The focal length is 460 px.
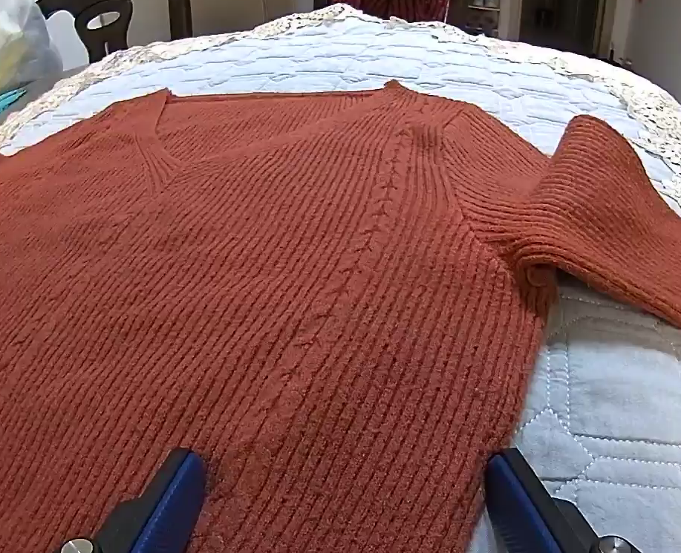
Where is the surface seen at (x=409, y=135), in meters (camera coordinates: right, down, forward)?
(0.038, -0.080, 0.249)

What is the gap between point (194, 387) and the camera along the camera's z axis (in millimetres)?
128

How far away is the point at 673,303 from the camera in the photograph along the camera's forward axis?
0.444 ft

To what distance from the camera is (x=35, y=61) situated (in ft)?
2.26

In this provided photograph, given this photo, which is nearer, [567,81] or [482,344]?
[482,344]

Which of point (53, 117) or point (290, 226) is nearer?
point (290, 226)

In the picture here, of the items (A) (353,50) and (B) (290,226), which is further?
(A) (353,50)

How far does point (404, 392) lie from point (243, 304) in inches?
2.47

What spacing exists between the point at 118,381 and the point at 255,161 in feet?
0.47

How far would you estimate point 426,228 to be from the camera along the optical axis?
178 mm

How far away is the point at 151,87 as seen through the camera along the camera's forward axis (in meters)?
0.40

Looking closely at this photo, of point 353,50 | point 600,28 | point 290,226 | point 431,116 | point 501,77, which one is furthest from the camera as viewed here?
point 600,28

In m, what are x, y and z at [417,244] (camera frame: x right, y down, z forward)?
(0.029, -0.012, 0.171)

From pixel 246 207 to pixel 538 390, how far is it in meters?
0.14

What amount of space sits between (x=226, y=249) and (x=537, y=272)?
0.12 m

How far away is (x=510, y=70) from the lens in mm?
377

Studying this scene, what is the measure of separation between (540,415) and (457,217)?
0.09 meters

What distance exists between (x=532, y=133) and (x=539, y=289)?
0.16 metres

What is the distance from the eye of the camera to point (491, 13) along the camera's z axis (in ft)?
8.63

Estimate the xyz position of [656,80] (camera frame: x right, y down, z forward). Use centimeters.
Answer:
(191.6, -128.9, 213.9)

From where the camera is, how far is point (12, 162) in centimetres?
29.1

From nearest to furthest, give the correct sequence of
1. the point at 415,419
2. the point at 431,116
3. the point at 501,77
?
1. the point at 415,419
2. the point at 431,116
3. the point at 501,77

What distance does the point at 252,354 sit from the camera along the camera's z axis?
0.14 metres
